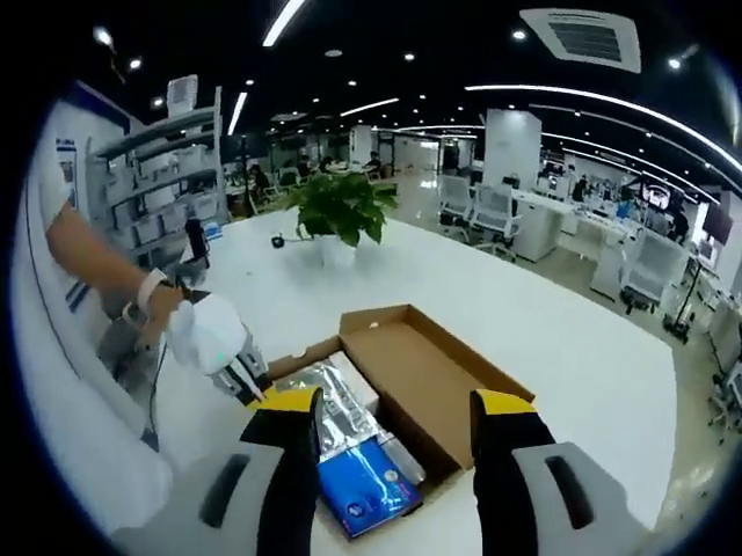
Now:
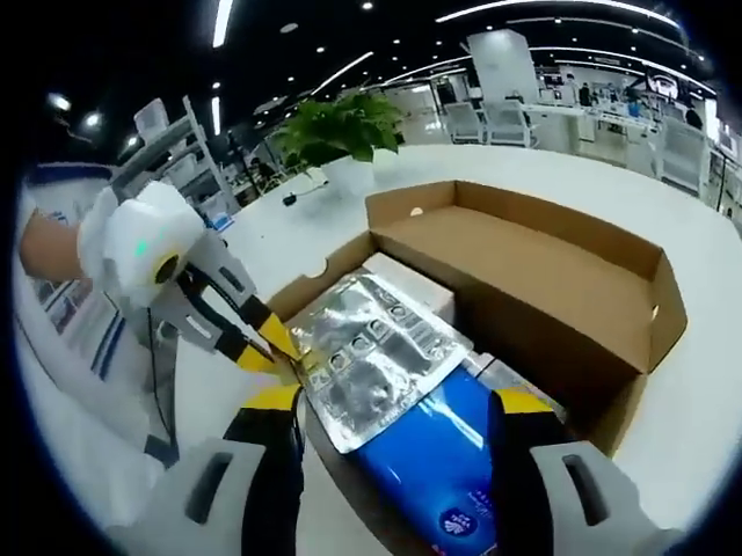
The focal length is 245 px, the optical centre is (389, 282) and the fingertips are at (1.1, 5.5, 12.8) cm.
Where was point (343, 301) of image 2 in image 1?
[313, 381]
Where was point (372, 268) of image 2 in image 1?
[335, 362]
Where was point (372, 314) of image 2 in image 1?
[330, 396]
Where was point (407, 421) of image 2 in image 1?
[339, 458]
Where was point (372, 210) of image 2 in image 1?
[344, 321]
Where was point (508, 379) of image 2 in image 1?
[398, 449]
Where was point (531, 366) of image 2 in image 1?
[412, 445]
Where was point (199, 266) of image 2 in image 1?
[237, 354]
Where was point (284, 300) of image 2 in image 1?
[275, 367]
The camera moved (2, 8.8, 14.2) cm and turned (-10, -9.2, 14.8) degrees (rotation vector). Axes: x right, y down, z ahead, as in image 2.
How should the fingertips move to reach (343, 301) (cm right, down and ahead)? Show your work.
Same point in image 1: (313, 381)
Lens distortion: too large to triangulate
Depth ≈ 23.3 cm
Right of the camera = (x - centre x) × depth / focal length = (343 - 389) × 23.3 / 245 = -4.4 cm
Down from the camera = (y - centre y) × depth / focal length = (301 - 282) × 23.3 / 245 = 1.8 cm
Offset = (right, down, depth) - fingertips = (-4.4, 1.8, 23.3) - (1.1, 5.5, 12.8) = (-5.5, -3.7, 10.5) cm
Would closing now pinch that exact spot? no
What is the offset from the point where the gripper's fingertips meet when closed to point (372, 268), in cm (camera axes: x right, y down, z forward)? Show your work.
Same point in image 1: (335, 362)
Lens distortion: too large to triangulate
Depth ≈ 26.0 cm
Right of the camera = (x - centre x) × depth / focal length = (372 - 389) × 26.0 / 245 = -1.8 cm
Down from the camera = (y - centre y) × depth / focal length = (268 - 282) × 26.0 / 245 = -1.5 cm
Offset = (right, down, depth) - fingertips = (-1.8, -1.5, 26.0) - (1.1, 5.5, 12.8) = (-2.9, -7.0, 13.2) cm
Would closing now pinch that exact spot? no
